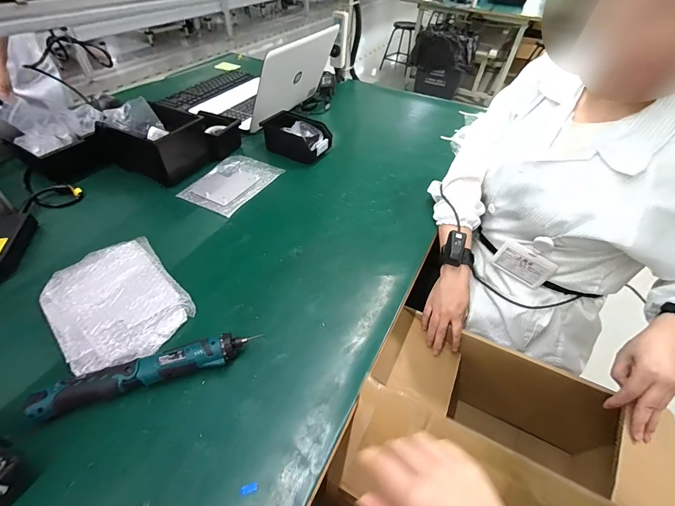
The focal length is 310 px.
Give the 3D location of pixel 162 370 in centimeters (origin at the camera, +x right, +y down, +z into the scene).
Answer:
(-23.7, 15.9, 41.8)

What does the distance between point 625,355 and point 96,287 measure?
2.756ft

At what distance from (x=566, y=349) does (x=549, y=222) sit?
11.91 inches

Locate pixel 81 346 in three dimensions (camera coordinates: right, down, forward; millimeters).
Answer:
(-368, 134, 442)

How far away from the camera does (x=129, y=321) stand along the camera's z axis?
0.47 m

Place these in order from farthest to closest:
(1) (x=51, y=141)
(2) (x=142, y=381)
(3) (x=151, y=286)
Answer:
(1) (x=51, y=141) → (3) (x=151, y=286) → (2) (x=142, y=381)

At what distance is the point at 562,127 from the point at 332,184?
46.9cm

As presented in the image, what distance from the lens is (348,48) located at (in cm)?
117.0

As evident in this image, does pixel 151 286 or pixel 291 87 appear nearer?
pixel 151 286

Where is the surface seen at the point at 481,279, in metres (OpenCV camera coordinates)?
(0.326, 0.060, 0.714)

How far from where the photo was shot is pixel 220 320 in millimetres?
506

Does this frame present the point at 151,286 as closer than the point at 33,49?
Yes

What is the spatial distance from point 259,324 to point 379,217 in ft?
1.15

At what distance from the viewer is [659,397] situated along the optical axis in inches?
17.15

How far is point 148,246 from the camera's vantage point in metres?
0.60

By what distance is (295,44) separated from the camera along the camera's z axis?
0.82m

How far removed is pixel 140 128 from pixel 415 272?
2.423 feet

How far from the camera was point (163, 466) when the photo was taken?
0.37m

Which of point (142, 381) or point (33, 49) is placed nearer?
point (142, 381)

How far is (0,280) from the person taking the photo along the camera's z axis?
517 mm

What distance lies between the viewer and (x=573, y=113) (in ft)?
1.79

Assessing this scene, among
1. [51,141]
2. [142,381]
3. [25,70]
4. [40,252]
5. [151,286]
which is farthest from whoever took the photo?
[25,70]

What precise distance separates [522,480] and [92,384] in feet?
1.80
